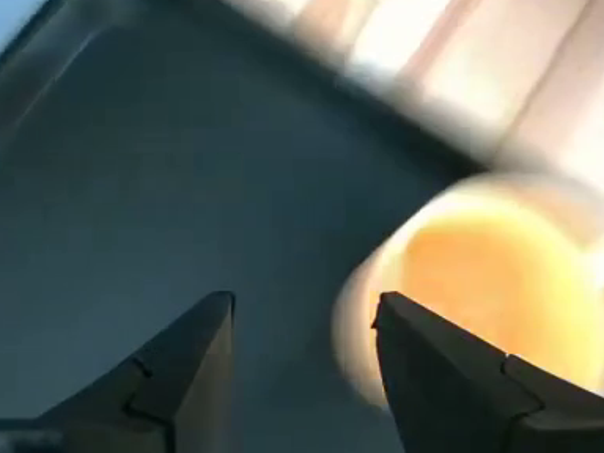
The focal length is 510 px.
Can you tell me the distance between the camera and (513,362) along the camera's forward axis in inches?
2.90

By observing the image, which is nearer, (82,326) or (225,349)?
(225,349)

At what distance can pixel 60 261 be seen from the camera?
26.1 centimetres

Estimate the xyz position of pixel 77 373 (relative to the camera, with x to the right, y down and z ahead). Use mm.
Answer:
(-113, 74, 250)

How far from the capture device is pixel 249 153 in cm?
28.0

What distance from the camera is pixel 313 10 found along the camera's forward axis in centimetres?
29.9

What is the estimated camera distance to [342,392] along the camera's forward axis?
0.836 feet

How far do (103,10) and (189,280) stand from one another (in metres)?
0.162

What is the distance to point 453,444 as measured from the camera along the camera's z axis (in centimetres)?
7.4

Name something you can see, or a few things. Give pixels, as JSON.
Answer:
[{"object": "cup", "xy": [497, 298]}]

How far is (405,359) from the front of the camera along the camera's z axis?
8.9 cm

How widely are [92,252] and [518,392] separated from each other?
240 millimetres

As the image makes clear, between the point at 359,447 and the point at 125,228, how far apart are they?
0.162 metres

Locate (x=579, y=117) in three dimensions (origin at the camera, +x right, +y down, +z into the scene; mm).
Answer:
(154, -61, 295)

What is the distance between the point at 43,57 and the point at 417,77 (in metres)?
0.207

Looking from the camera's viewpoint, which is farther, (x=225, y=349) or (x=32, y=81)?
(x=32, y=81)

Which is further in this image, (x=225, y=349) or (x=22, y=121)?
(x=22, y=121)

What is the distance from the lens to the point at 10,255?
26.0 centimetres
